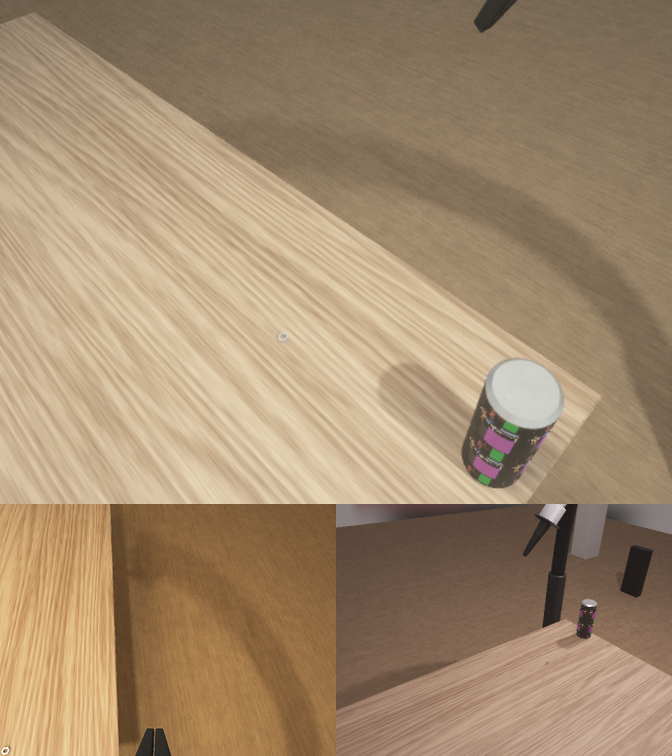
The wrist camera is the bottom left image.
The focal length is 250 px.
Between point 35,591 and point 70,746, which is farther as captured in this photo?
point 35,591

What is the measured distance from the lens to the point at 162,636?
1287 mm

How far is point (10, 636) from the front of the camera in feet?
1.623

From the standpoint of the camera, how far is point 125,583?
4.783ft

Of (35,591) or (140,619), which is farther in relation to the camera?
(140,619)

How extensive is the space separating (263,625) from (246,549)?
0.666 m

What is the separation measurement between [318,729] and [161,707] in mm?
713

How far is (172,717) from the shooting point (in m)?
1.066

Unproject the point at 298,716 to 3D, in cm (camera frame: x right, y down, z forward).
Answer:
(59.7, 39.5, 114.1)

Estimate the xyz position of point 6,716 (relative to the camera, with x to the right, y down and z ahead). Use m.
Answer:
(-0.269, 0.145, 0.414)

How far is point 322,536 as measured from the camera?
2012mm

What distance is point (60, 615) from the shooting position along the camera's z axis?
1.763 feet

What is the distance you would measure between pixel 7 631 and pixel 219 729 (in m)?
0.888

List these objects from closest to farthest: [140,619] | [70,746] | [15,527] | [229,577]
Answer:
1. [70,746]
2. [15,527]
3. [140,619]
4. [229,577]

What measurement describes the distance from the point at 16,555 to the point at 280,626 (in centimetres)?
131.1

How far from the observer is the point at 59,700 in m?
0.439

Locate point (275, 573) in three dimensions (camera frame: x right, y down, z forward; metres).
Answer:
(0.722, -0.377, 1.676)

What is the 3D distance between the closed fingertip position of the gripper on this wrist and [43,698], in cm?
34.9

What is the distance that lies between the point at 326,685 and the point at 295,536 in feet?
4.119

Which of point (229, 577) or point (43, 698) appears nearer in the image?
point (43, 698)

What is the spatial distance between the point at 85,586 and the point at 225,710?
83.2cm

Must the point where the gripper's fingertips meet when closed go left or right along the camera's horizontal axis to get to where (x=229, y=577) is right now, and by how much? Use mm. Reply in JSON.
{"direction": "right", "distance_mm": 406}

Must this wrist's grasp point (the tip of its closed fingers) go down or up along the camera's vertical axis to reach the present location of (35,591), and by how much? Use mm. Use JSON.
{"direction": "up", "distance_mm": 156}

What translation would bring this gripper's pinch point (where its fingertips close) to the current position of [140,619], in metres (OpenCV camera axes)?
(-0.137, -0.127, 1.166)

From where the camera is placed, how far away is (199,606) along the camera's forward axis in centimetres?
143.1

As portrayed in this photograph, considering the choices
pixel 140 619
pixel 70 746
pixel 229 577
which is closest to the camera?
pixel 70 746

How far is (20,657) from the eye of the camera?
1.552 ft
